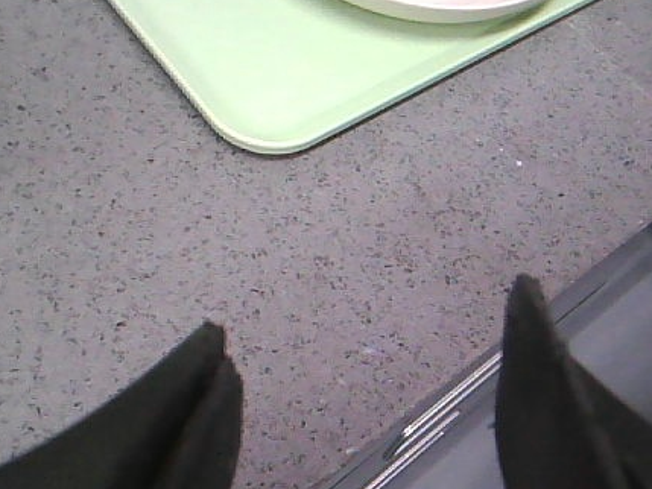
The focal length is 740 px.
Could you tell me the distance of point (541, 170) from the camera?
0.388m

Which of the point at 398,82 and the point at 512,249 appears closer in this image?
the point at 512,249

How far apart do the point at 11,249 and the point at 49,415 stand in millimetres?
75

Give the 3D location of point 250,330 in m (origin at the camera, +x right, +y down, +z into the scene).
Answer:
(-0.032, 0.036, 0.320)

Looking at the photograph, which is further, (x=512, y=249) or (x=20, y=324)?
(x=512, y=249)

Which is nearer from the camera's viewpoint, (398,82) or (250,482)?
(250,482)

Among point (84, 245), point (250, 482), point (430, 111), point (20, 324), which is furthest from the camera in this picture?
point (430, 111)

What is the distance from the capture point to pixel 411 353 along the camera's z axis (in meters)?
0.324

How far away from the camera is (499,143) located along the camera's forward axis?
1.291ft

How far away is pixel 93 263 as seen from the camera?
1.074ft

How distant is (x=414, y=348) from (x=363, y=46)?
18.0cm

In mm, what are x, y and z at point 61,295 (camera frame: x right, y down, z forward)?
(-108, 21, 318)

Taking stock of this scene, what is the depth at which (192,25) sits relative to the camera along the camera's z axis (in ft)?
1.324

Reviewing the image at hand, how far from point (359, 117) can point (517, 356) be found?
0.271m

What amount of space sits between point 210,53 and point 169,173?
7.9 cm

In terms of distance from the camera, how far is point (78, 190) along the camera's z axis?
34.4cm

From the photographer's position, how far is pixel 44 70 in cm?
37.6

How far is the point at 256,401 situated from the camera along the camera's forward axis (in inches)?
12.01

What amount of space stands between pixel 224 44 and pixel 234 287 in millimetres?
144

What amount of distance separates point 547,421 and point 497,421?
25 millimetres

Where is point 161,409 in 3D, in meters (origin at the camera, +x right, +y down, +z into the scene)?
(-0.020, 0.020, 0.093)

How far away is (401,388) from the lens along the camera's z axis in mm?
316

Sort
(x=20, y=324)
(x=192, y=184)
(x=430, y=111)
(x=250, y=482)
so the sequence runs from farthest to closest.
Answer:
(x=430, y=111)
(x=192, y=184)
(x=20, y=324)
(x=250, y=482)
